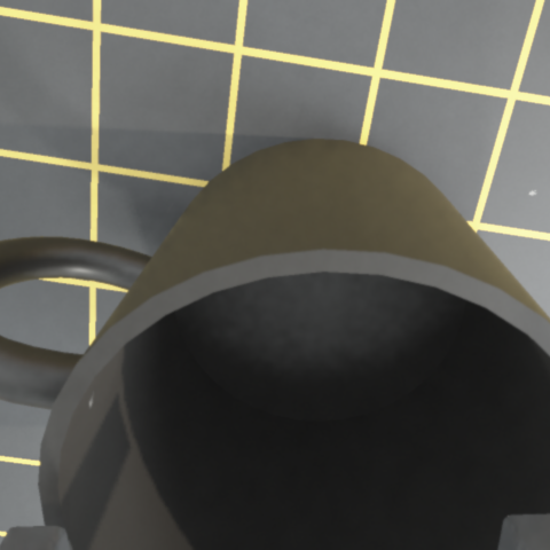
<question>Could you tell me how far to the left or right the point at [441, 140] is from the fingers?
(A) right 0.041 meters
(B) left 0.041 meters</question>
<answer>A</answer>
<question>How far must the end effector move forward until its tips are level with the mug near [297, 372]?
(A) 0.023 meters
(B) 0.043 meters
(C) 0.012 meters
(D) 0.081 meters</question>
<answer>D</answer>
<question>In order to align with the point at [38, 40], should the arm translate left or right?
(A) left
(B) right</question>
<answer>A</answer>
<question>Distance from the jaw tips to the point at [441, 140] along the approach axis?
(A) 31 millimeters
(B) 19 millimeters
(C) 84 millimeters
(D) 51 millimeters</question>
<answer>C</answer>
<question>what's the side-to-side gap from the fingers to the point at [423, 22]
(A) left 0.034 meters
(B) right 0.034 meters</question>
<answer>B</answer>
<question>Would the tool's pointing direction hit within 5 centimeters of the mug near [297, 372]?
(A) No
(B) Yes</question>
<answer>B</answer>
